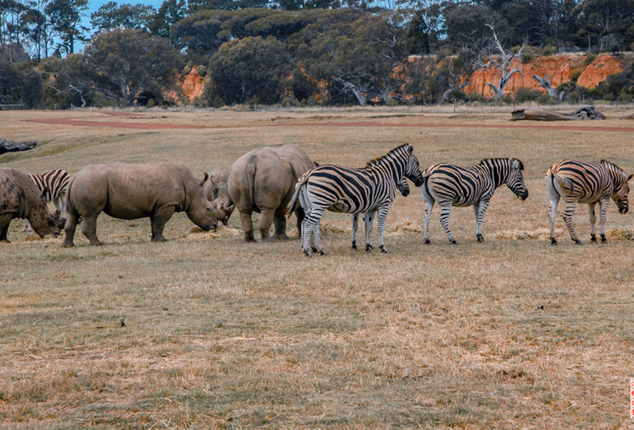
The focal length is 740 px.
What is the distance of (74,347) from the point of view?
8142mm

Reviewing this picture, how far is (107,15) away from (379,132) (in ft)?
78.5

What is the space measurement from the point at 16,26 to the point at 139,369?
28.5 ft

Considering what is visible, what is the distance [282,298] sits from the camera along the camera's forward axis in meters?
10.5

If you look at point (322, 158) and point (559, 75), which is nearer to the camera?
point (322, 158)

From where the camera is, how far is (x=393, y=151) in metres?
14.5

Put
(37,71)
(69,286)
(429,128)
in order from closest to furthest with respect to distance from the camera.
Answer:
(69,286) < (37,71) < (429,128)

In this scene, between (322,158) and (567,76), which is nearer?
(322,158)

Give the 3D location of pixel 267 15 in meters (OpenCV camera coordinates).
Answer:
(-1.44, -5.76, 21.24)

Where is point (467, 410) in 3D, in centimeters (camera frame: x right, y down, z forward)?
(125, 164, 618)

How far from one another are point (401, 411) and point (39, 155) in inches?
1126

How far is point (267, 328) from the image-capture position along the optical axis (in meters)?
8.95

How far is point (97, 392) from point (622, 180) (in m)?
12.2

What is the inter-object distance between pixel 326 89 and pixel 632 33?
1375 inches

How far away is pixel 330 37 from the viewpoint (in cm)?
4635

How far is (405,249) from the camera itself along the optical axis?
14582 mm

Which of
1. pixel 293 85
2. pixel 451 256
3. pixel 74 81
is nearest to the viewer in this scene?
pixel 451 256

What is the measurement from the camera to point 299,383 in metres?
6.82

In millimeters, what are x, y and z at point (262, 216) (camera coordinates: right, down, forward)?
(-1133, 38, 15386)

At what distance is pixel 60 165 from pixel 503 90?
3480 cm

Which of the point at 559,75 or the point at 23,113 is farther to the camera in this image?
the point at 559,75

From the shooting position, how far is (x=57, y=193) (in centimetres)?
1906

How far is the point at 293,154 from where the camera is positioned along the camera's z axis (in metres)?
15.8
